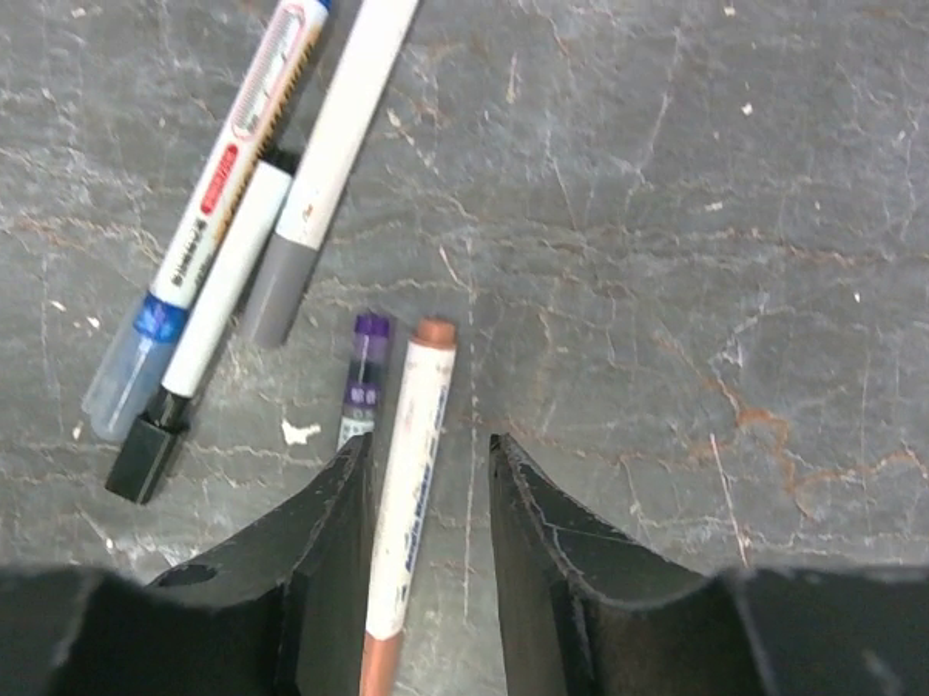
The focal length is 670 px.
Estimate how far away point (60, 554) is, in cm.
19.8
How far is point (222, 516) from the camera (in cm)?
19.7
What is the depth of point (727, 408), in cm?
19.6
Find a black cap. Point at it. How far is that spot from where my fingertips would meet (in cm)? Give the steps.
Where the fingertips would meet: at (432, 448), depth ≈ 15.0 cm
Black cap: at (158, 428), depth ≈ 18.1 cm
Forward = object depth − fingertip depth = 18.1 − 15.0 = 3.1 cm
Right of the fingertips ≈ -7.5 cm
Down from the fingertips ≈ -0.2 cm
Total distance = √(forward² + right² + down²) = √(3.1² + (-7.5)² + (-0.2)²) = 8.1 cm
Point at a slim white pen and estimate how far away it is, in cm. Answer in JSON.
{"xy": [281, 304], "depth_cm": 18.2}
